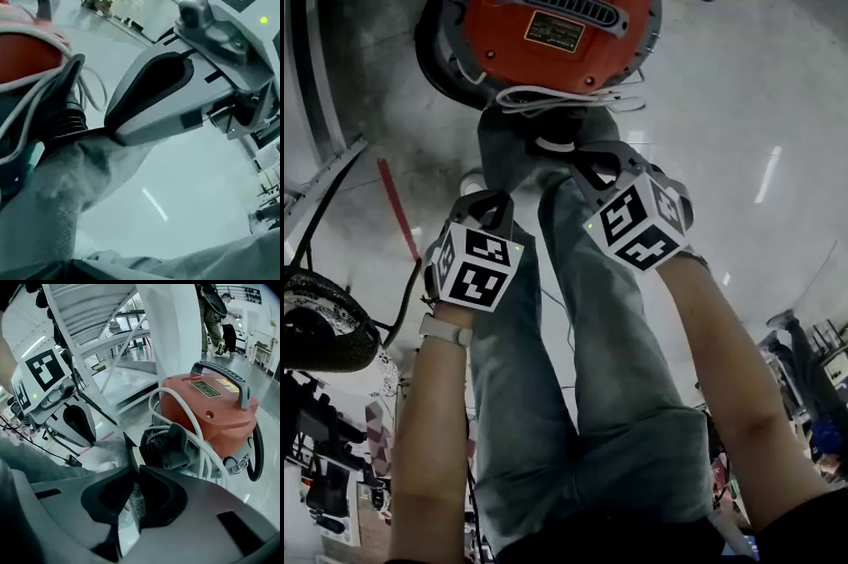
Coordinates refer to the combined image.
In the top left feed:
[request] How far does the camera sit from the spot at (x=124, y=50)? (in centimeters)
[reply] 131.3cm
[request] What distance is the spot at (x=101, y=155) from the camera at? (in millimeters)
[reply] 159mm
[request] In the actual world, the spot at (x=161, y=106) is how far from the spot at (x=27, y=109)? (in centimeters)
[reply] 12.8cm
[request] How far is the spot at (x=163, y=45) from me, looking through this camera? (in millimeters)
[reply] 178mm
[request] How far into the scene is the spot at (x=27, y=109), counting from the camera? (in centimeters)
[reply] 15.4cm
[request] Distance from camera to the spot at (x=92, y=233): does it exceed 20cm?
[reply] Yep
